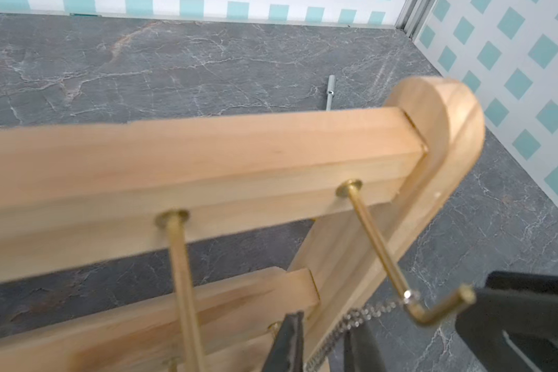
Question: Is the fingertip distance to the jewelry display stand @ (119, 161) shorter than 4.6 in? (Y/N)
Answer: Y

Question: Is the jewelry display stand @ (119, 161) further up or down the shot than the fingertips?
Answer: up

